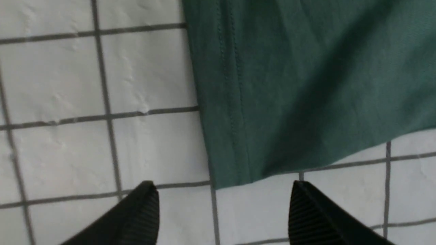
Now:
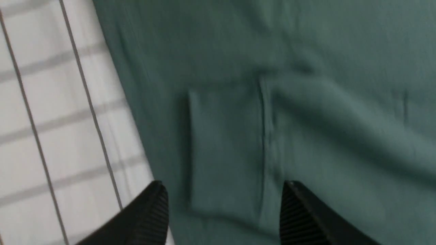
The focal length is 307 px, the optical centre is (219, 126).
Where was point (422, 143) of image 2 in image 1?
out of view
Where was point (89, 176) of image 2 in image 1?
out of view
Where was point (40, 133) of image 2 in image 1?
out of view
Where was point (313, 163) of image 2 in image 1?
out of view
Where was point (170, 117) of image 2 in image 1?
out of view
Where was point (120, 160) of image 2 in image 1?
out of view
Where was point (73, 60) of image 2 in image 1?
out of view
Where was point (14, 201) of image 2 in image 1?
out of view
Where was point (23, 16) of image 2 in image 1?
out of view
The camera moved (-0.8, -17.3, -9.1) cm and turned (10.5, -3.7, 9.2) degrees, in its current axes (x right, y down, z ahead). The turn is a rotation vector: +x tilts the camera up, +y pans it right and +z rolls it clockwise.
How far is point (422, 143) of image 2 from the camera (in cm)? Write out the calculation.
Match in image 1: out of view, so can't triangulate
Depth by eye ≈ 25.1 cm
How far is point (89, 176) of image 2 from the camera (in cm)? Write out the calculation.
Match in image 1: out of view, so can't triangulate
Depth by eye ≈ 24.7 cm
